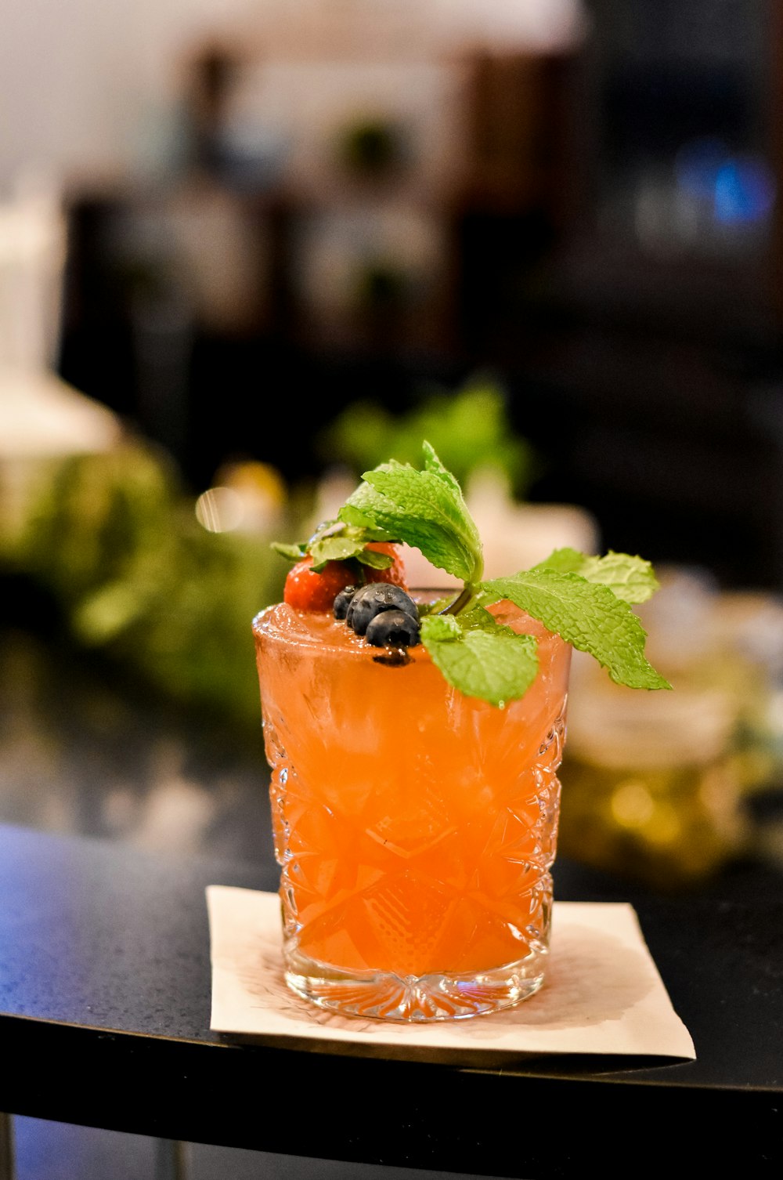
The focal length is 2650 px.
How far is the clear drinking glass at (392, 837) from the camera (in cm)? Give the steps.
Endpoints: (414, 647), (411, 1021)
True size ≈ 9.9 cm
Apparent size = sqrt((414 - 411)^2 + (1021 - 647)^2) = 374 px
Depth = focal length * true size / apparent size = 2650 * 9.9 / 374 = 70.1 cm
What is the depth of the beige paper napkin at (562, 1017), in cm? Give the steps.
Endpoints: (212, 968), (664, 987)
True size ≈ 12.0 cm
Apparent size = sqrt((664 - 212)^2 + (987 - 968)^2) = 452 px
Depth = focal length * true size / apparent size = 2650 * 12.0 / 452 = 70.4 cm
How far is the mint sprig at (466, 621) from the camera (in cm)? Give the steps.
Endpoints: (338, 517), (670, 686)
True size ≈ 9.8 cm
Apparent size = sqrt((670 - 338)^2 + (686 - 517)^2) = 373 px
Depth = focal length * true size / apparent size = 2650 * 9.8 / 373 = 69.6 cm
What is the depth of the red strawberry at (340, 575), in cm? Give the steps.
Endpoints: (283, 592), (404, 569)
True size ≈ 3.4 cm
Apparent size = sqrt((404 - 283)^2 + (592 - 569)^2) = 123 px
Depth = focal length * true size / apparent size = 2650 * 3.4 / 123 = 73.3 cm
